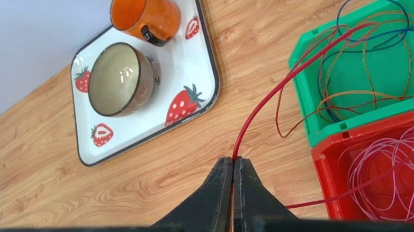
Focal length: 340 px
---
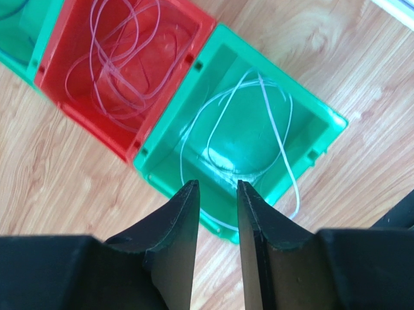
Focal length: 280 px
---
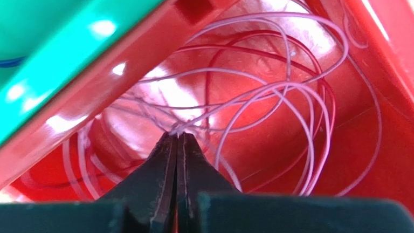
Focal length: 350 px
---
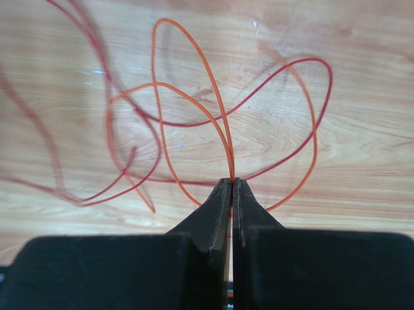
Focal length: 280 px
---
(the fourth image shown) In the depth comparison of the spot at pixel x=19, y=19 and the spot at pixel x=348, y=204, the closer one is the spot at pixel x=19, y=19.
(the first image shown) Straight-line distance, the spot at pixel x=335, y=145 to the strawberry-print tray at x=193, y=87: 28.1cm.
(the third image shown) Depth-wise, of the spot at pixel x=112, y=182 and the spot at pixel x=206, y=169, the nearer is the spot at pixel x=206, y=169.
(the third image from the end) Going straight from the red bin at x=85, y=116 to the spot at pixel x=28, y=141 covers 14.4cm.
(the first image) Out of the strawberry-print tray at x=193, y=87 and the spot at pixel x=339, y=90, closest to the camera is the spot at pixel x=339, y=90.
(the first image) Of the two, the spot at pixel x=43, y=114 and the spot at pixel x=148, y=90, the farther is the spot at pixel x=43, y=114.
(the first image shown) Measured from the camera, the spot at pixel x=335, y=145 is 34.9cm away.
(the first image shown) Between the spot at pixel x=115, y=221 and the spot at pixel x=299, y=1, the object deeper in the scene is the spot at pixel x=115, y=221.
